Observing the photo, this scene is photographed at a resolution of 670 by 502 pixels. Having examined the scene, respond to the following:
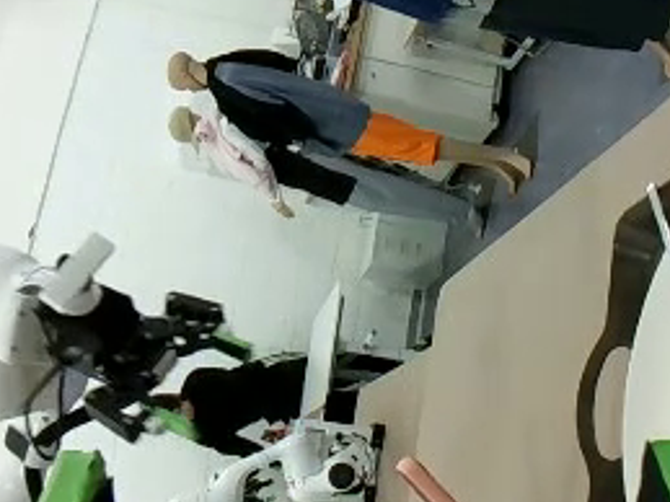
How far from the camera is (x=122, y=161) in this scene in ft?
16.608

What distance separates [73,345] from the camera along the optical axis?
2.562ft

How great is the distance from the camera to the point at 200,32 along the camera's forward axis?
209.19 inches

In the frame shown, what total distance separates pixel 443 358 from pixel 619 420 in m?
0.604

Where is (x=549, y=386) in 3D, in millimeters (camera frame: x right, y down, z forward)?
(200, 128, 859)

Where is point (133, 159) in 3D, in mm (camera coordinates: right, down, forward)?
(-1114, -499, 5081)

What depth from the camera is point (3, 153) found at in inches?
191.33

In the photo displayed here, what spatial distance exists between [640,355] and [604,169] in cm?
25.3

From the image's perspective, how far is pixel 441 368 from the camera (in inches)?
51.28

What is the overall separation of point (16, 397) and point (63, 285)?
149 mm

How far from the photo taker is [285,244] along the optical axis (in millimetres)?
5329

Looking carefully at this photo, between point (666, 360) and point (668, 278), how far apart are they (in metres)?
0.056

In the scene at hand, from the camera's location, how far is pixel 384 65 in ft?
13.652

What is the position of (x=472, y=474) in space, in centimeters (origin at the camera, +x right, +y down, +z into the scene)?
(15.6, 25.8, 105.3)

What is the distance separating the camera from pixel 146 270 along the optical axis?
5.039 meters

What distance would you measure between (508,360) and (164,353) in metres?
0.400

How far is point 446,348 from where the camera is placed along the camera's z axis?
1.301 metres
